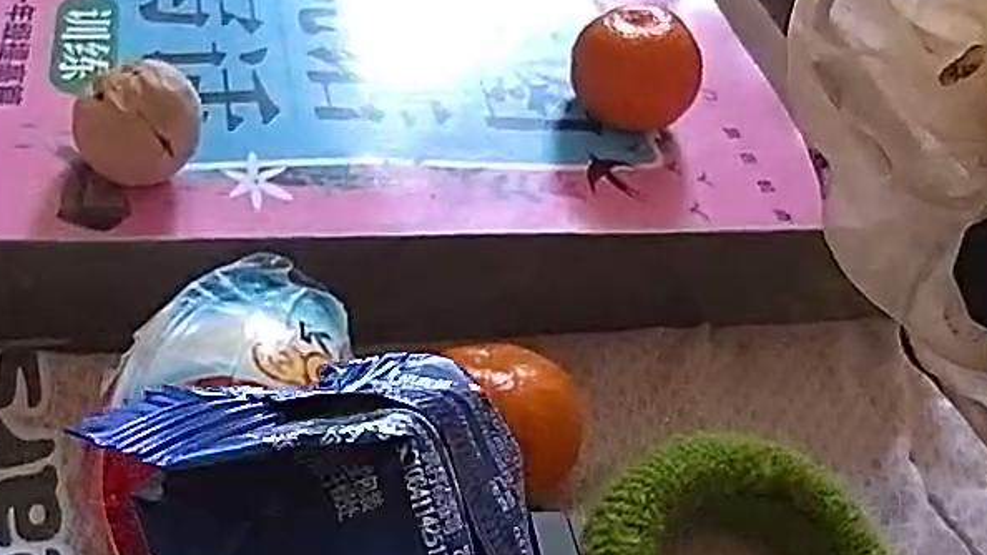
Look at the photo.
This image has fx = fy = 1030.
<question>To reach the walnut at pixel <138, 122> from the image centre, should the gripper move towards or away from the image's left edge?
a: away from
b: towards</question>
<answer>b</answer>
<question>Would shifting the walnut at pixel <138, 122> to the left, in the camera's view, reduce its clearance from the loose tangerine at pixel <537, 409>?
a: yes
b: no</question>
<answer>b</answer>
